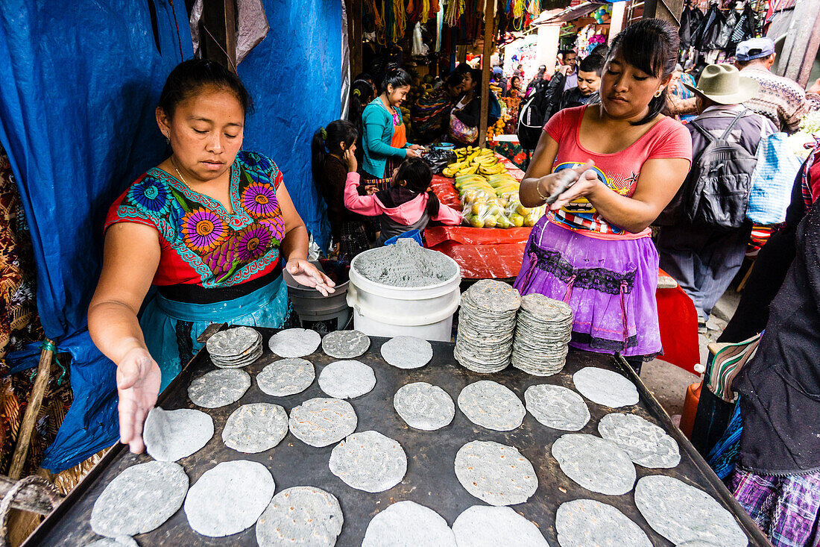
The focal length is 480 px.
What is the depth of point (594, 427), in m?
0.911
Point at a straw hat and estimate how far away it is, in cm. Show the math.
Location: (724, 84)
Endpoints: (683, 83), (759, 88)
Span in pixels = sqrt((759 - 683)^2 + (88 - 83)^2) = 76 px
Actual span: about 30.4 cm
Depth = focal length * actual span / span in pixels = 480 * 30.4 / 76 = 192.0 cm
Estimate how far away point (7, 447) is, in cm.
96.2
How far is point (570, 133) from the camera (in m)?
1.205
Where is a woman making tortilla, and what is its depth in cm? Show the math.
Location: (194, 244)
Endpoints: (134, 451), (236, 76)
Span in pixels = sqrt((236 - 134)^2 + (451 - 76)^2) = 389 px
Actual span: about 83.7 cm
Depth = focal length * actual span / span in pixels = 480 * 83.7 / 389 = 103.3 cm
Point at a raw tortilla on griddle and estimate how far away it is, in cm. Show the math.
Location: (139, 499)
Endpoints: (91, 528), (185, 472)
Span in pixels = sqrt((185 - 91)^2 + (528 - 472)^2) = 109 px
Actual span: about 17.2 cm
Depth = focal length * actual span / span in pixels = 480 * 17.2 / 109 = 75.7 cm
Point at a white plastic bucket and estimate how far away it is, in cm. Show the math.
Location: (403, 307)
Endpoints: (347, 303), (454, 310)
Span in pixels = sqrt((454 - 347)^2 + (310 - 303)^2) = 107 px
Actual span: about 26.4 cm
Depth = focal length * actual span / span in pixels = 480 * 26.4 / 107 = 118.4 cm
